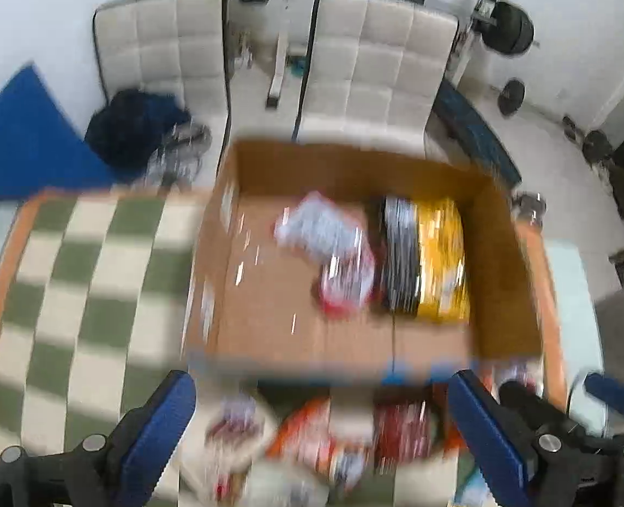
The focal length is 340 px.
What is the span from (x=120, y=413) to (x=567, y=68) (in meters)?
2.867

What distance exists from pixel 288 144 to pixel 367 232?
0.151 m

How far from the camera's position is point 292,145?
365 mm

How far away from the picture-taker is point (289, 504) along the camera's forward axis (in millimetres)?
287

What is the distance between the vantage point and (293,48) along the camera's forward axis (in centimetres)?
179.9

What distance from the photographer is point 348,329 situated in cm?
37.5

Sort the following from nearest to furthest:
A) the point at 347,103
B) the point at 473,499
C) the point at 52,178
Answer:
the point at 473,499 < the point at 52,178 < the point at 347,103

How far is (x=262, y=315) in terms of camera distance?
0.372 metres

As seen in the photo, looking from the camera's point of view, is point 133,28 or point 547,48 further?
point 547,48

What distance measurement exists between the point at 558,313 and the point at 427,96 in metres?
0.725

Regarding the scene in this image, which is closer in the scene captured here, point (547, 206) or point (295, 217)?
point (295, 217)

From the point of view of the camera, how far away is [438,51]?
2.501ft

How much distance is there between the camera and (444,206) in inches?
16.32

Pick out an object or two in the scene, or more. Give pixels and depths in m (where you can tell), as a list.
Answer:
- open cardboard box (258, 322): 0.368 m
- dark red packet (399, 427): 0.334 m
- black striped packet (399, 255): 0.379 m
- yellow packet (443, 261): 0.374 m
- blue mat (22, 136)

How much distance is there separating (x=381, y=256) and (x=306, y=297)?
0.104 meters

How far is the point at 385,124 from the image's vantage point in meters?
0.975

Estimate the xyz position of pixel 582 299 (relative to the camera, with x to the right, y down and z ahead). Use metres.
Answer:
(0.499, 0.073, 0.461)

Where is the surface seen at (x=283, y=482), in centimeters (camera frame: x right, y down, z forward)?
(-3.3, 24.6, 29.9)
